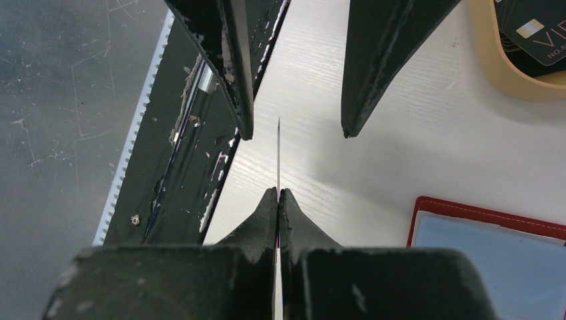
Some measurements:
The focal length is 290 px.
In three-dimensional space, how far apart are the spot at (550, 280) and the spot at (412, 104)?
1) 0.283 metres
2) 0.080 metres
3) 0.150 metres
Answer: 3)
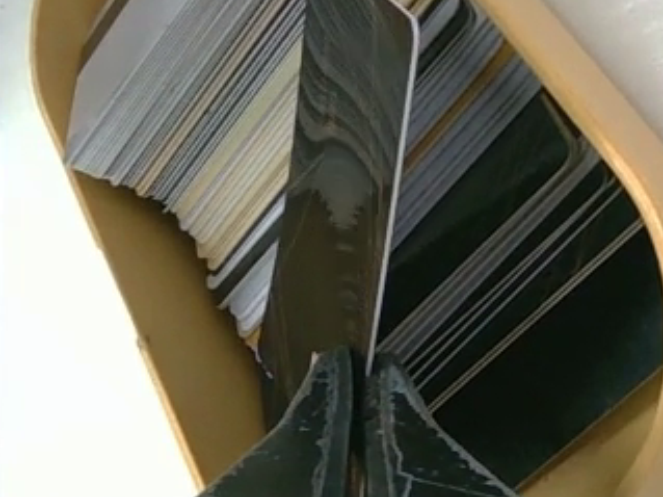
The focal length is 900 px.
In three-dimensional space, how far apart are the spot at (177, 358) and the spot at (468, 477)?
1) 0.234 metres
2) 0.344 metres
3) 0.108 metres
4) 0.159 metres
Answer: 3)
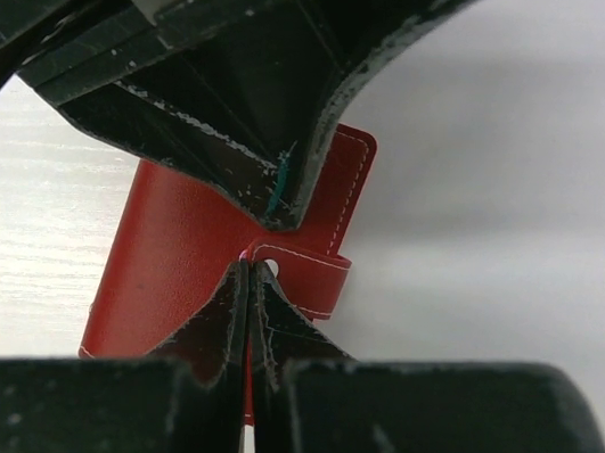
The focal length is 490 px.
In three-dimensional space, how far apart are the spot at (503, 202) and the spot at (65, 211)?
1) 0.088 metres
2) 0.163 metres
Answer: 2)
